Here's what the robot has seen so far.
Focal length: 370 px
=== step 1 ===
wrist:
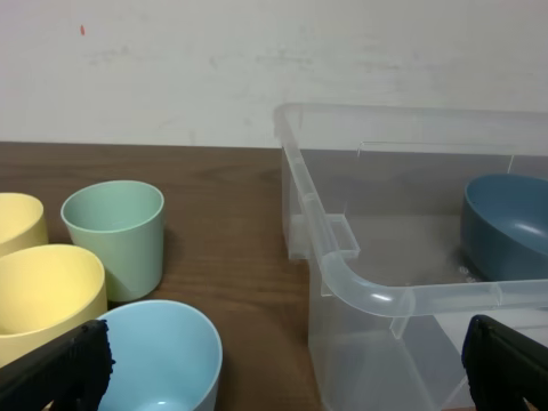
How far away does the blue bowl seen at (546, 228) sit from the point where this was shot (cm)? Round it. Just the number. 40
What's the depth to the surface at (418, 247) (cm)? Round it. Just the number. 40
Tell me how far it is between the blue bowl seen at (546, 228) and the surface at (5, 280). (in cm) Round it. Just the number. 50
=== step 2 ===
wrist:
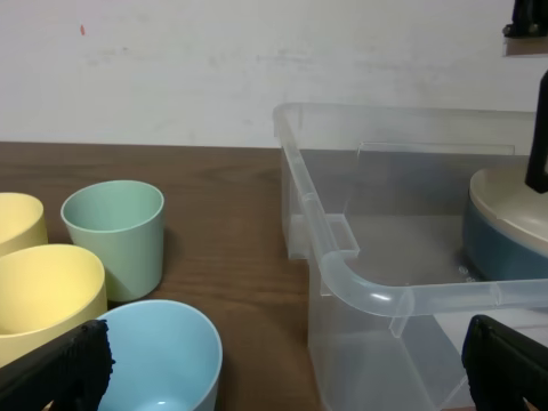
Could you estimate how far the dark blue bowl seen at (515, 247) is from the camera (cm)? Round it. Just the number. 31
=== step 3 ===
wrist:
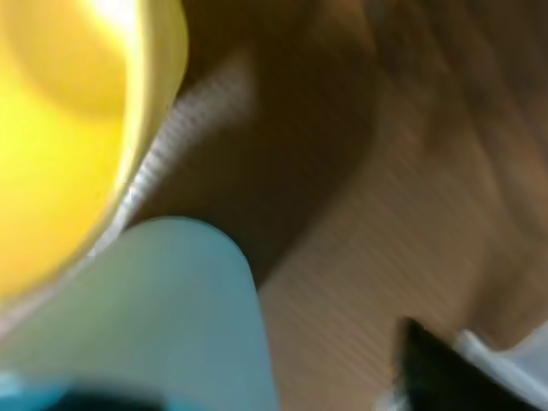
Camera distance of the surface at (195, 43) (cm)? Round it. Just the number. 12
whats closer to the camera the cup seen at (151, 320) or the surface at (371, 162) cup seen at (151, 320)
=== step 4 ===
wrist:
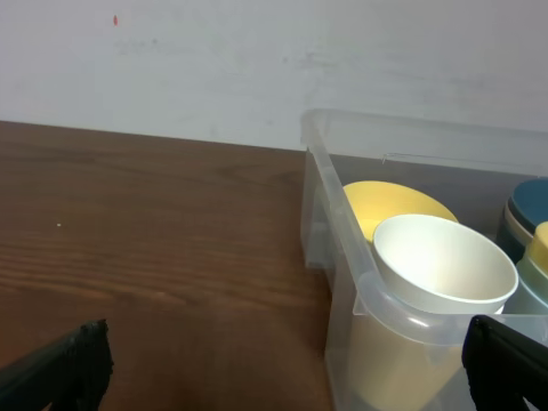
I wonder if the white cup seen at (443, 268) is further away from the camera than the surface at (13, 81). No.
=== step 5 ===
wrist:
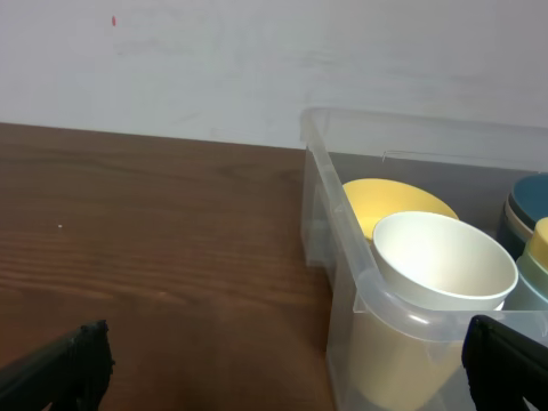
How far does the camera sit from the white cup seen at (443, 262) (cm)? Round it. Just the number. 23
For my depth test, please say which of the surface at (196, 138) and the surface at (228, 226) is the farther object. surface at (196, 138)
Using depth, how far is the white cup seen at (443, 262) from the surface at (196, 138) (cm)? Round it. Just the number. 47
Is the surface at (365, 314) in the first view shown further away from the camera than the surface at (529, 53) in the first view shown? No.
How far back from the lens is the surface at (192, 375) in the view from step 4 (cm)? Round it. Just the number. 26
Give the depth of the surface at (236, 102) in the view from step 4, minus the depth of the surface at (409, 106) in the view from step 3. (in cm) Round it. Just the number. 45
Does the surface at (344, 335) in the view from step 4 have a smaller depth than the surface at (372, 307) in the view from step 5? No.
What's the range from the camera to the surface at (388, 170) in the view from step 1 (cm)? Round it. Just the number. 41
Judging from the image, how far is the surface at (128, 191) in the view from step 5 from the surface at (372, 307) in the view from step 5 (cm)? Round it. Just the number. 38
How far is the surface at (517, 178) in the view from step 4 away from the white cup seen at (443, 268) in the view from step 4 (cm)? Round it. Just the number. 27
